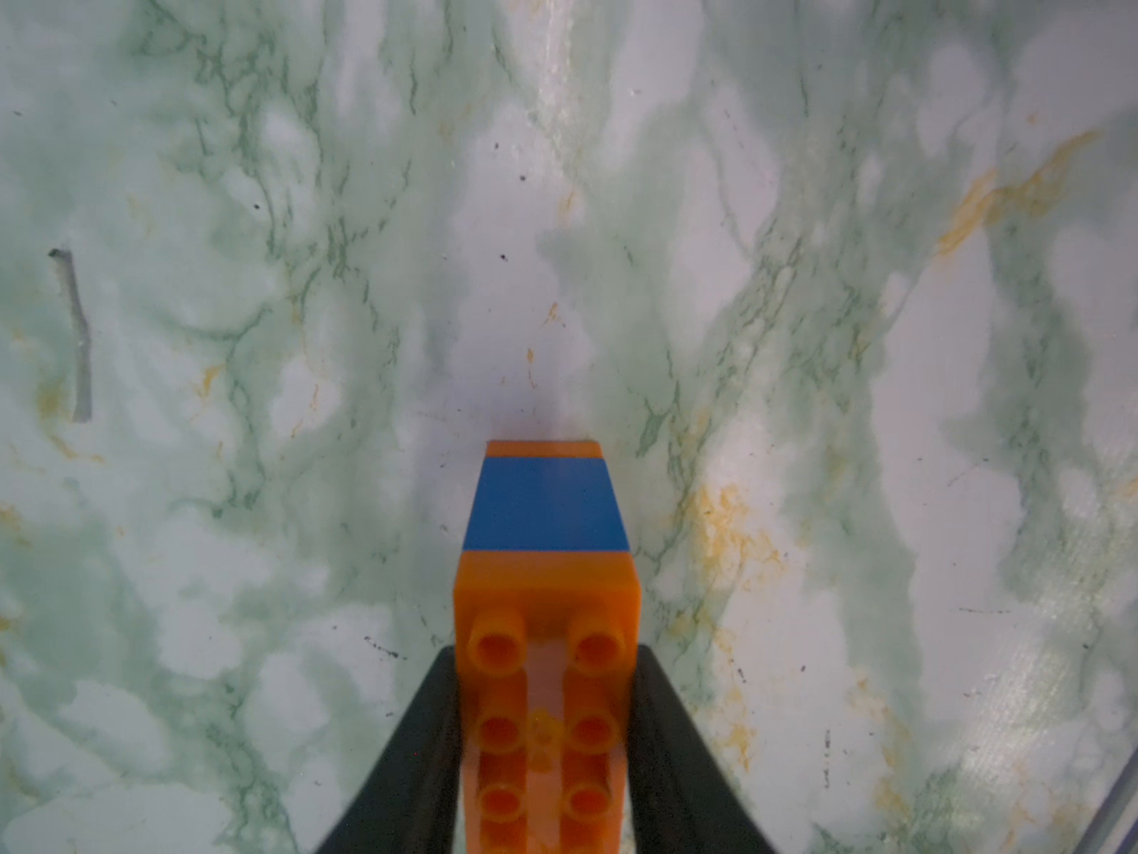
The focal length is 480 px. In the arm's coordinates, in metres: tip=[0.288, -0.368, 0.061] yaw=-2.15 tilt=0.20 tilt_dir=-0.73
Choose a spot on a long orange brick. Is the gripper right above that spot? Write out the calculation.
Long orange brick: at (543, 593)
Going straight down, the gripper lands at: (535, 671)
Offset right in the picture ≈ 0.002 m
Offset up in the picture ≈ 0.026 m
Picture right, in the arm's axes = (cos(yaw), sin(yaw)) = (cos(-2.15), sin(-2.15)) = (-0.547, -0.837)
Picture up, in the arm's axes = (-sin(yaw), cos(yaw)) = (0.837, -0.547)
Move = offset right × picture right + offset up × picture up = 0.002 × (-0.547, -0.837) + 0.026 × (0.837, -0.547) = (0.021, -0.016) m
New position = tip + move = (0.288, -0.368) + (0.021, -0.016) = (0.309, -0.384) m
Length of the move = √(0.021² + (-0.016)²) = 0.026 m
Lined up (within 0.02 m)? 0.026 ≥ 0.02, so no
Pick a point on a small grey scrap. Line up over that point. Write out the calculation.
Small grey scrap: at (84, 371)
Going straight down, the gripper lands at: (535, 671)
Offset right in the picture ≈ -0.112 m
Offset up in the picture ≈ 0.050 m
Picture right, in the arm's axes = (cos(yaw), sin(yaw)) = (cos(-2.15), sin(-2.15)) = (-0.547, -0.837)
Picture up, in the arm's axes = (-sin(yaw), cos(yaw)) = (0.837, -0.547)
Move = offset right × picture right + offset up × picture up = -0.112 × (-0.547, -0.837) + 0.050 × (0.837, -0.547) = (0.103, 0.066) m
New position = tip + move = (0.288, -0.368) + (0.103, 0.066) = (0.391, -0.302) m
Length of the move = √(0.103² + 0.066²) = 0.122 m
Lined up before the move (within 0.02 m)? 0.122 ≥ 0.02, so no
